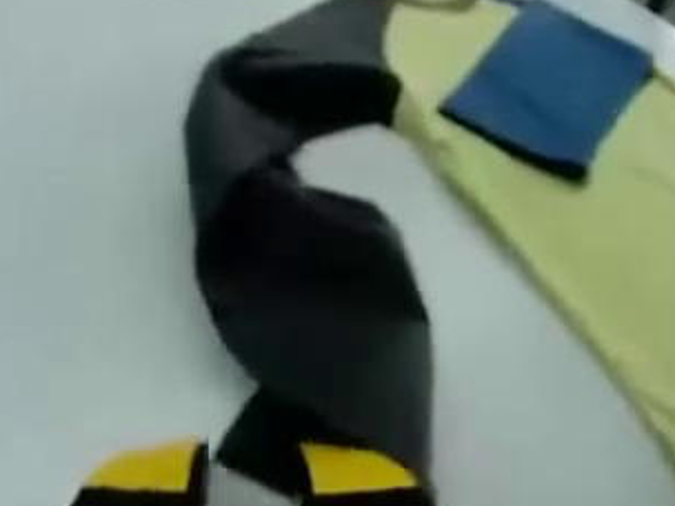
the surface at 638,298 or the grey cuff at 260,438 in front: grey cuff at 260,438
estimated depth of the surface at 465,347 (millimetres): 153
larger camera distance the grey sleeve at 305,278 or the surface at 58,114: surface at 58,114
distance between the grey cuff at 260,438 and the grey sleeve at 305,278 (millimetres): 47
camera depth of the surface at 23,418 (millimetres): 114
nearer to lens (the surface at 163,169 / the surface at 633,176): surface at 163,169
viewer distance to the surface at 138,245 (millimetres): 165
